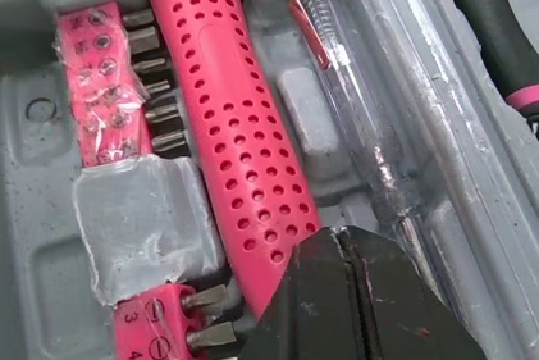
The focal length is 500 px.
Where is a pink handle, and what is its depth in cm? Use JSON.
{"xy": [264, 209], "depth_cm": 10.8}
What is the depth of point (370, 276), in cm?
7.5
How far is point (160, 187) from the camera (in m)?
0.113
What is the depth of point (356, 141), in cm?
12.1
